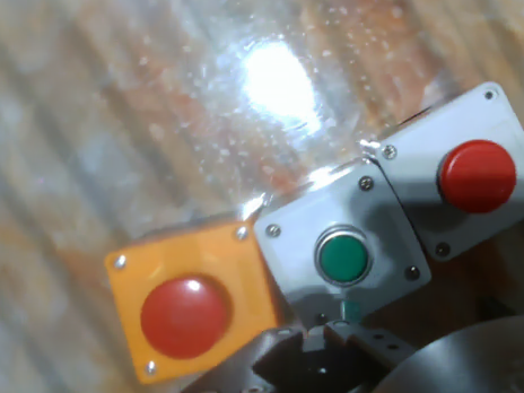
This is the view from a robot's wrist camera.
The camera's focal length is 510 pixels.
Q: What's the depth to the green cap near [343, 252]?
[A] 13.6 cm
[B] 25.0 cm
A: [B] 25.0 cm
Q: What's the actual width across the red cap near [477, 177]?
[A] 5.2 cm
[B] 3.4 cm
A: [B] 3.4 cm
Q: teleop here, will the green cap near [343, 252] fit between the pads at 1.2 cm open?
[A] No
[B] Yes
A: [A] No
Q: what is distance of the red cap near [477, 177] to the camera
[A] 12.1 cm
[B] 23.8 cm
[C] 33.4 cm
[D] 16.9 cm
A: [B] 23.8 cm
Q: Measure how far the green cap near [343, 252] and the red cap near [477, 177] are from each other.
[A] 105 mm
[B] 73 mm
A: [B] 73 mm
